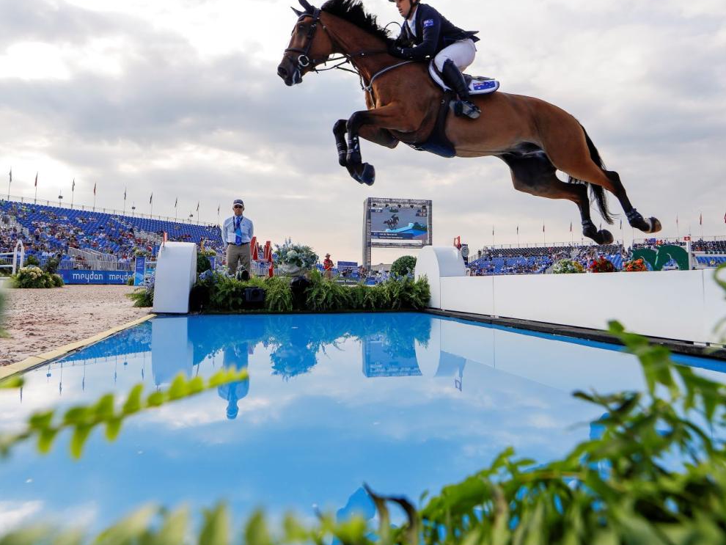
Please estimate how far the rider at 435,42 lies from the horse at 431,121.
0.58 metres
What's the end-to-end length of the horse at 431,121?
3.15 metres
